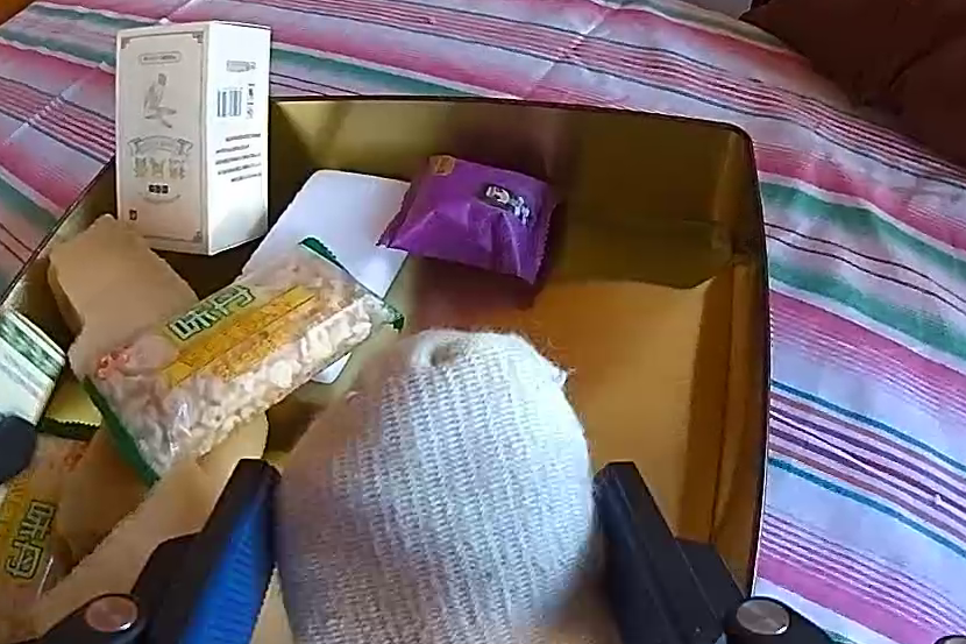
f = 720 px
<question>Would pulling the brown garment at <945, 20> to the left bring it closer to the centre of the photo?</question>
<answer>yes</answer>
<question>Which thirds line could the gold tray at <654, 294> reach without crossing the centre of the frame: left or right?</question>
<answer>right</answer>
